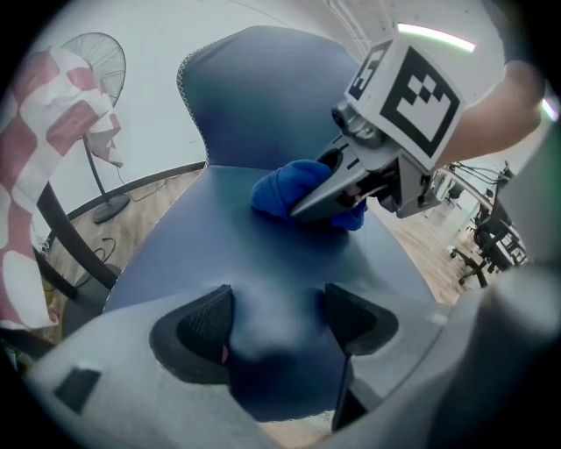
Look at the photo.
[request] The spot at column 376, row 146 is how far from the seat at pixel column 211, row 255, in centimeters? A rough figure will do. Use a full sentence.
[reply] distance from the seat at pixel column 211, row 255 to the spot at column 376, row 146 is roughly 17 cm
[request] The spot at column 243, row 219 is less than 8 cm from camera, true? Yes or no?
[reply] no
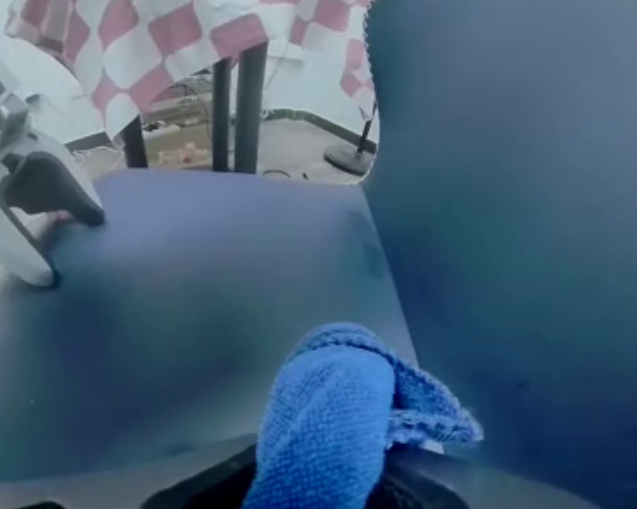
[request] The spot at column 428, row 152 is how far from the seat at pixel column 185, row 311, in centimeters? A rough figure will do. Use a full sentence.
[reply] distance from the seat at pixel column 185, row 311 to the spot at column 428, row 152 is roughly 22 cm
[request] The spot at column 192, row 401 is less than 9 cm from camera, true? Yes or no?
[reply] no
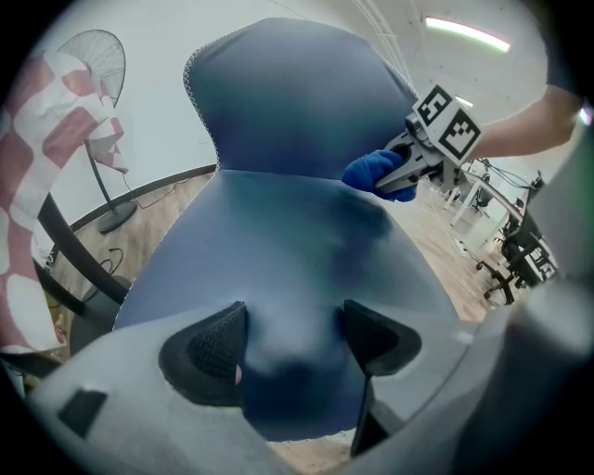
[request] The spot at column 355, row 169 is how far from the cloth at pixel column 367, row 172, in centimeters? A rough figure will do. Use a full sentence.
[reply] distance from the cloth at pixel column 367, row 172 to the spot at column 355, row 169 is roughly 2 cm
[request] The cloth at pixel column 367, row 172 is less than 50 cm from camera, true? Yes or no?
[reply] yes
